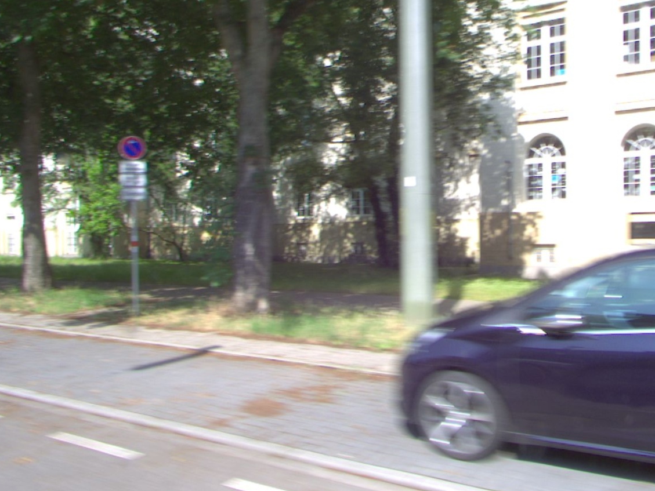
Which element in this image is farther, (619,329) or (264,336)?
(264,336)

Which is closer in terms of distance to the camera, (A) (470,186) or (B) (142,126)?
(B) (142,126)

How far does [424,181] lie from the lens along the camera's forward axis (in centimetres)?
837

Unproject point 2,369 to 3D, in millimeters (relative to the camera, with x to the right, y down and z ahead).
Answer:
(-3899, 1454, 7671)

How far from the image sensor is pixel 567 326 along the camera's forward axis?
10.9ft

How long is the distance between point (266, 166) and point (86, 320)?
427 centimetres

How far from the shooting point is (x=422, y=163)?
27.4 ft

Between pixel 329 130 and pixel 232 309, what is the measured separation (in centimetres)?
1197

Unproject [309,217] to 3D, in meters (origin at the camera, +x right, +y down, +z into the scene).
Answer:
(-0.97, -1.59, 34.42)

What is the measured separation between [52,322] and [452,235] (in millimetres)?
20239

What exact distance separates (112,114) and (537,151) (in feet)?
44.7

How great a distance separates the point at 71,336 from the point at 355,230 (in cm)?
2268

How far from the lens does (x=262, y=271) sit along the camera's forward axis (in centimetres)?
1059

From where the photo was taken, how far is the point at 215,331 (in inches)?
367

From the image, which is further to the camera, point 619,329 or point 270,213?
point 270,213

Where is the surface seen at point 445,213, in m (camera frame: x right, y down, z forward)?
(6.01, -1.55, 28.23)

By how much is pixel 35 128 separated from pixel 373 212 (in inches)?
739

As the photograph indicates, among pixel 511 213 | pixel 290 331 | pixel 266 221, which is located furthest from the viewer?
pixel 511 213

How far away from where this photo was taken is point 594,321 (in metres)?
3.34

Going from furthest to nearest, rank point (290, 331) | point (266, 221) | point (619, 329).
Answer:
point (266, 221)
point (290, 331)
point (619, 329)

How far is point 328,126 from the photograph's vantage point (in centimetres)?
1887

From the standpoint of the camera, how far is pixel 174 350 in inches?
327

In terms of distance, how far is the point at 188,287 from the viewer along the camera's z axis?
16.5 m
